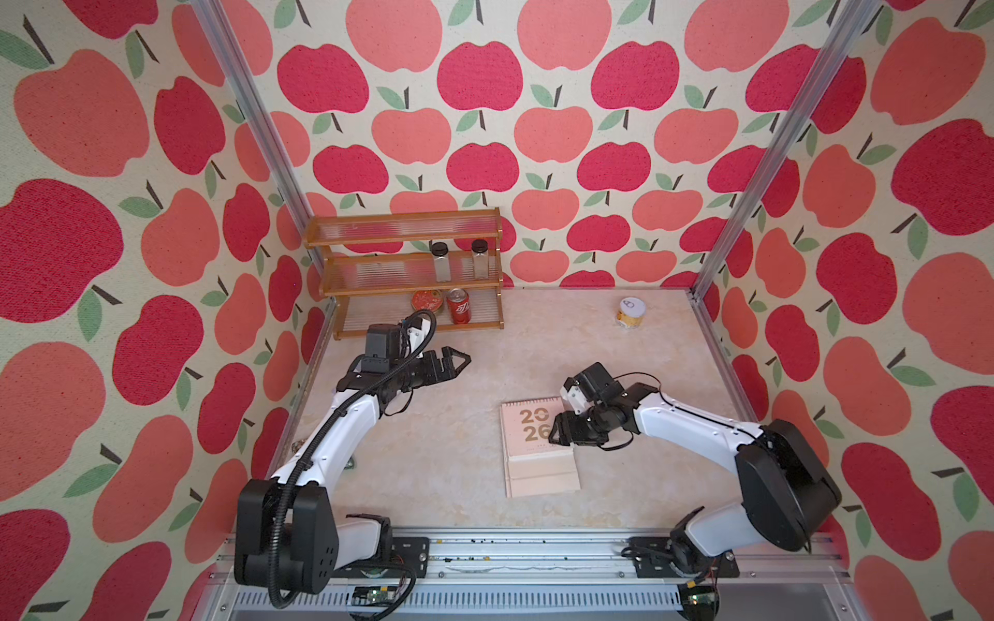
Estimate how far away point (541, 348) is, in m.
1.083
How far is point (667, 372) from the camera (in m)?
1.030
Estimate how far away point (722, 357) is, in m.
1.117
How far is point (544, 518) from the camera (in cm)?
80.4
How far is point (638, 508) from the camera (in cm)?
81.6
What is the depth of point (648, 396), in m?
0.633
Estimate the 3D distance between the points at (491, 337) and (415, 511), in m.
0.495
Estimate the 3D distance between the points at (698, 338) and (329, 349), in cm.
107.8
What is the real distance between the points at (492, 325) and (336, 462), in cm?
68.1
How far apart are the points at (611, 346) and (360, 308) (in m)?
0.775
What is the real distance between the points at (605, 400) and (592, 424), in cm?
7.4
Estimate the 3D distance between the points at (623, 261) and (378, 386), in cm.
88.1
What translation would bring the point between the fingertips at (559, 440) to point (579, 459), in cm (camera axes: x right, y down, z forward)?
4.7, 4.7, 0.9
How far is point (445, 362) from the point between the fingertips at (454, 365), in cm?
10.1
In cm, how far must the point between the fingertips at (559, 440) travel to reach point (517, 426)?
10.2
